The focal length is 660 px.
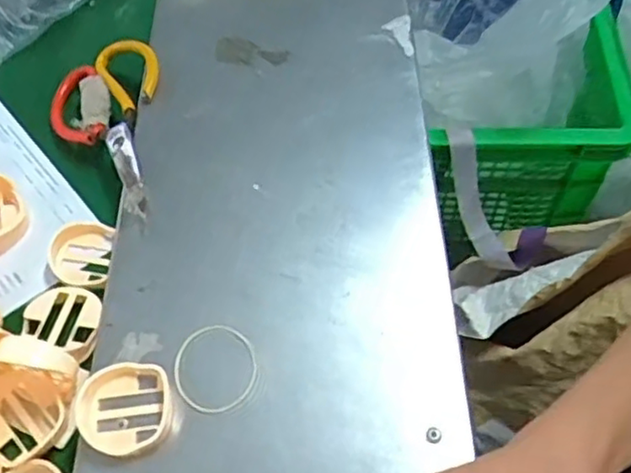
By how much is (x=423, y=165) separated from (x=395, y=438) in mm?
213

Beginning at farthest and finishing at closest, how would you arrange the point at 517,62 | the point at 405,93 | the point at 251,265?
the point at 517,62 > the point at 405,93 > the point at 251,265

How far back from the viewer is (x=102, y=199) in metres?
0.537

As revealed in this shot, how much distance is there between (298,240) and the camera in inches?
18.94

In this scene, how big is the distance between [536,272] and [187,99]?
458mm

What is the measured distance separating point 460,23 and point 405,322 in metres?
0.641

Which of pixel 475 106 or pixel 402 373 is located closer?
pixel 402 373

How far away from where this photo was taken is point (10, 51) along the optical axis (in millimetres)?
636

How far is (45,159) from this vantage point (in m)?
0.564

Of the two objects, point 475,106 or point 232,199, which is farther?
point 475,106

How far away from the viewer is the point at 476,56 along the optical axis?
2.161 feet

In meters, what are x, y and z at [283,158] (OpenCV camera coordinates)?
(-0.025, -0.061, 0.517)

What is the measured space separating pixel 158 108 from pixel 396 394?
0.305 metres

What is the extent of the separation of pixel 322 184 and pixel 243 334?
13.5cm

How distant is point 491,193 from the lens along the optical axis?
86.9 cm

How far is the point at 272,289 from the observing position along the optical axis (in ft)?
1.502

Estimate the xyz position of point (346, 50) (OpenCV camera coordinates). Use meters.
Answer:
(0.027, -0.163, 0.585)

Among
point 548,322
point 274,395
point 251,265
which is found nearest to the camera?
point 274,395

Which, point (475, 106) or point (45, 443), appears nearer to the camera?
point (45, 443)

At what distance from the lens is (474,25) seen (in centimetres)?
94.7

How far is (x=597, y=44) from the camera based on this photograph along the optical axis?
2.665ft

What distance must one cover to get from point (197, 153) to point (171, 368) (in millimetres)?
174

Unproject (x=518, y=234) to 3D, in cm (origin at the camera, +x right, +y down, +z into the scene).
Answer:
(24.4, -0.3, 80.5)
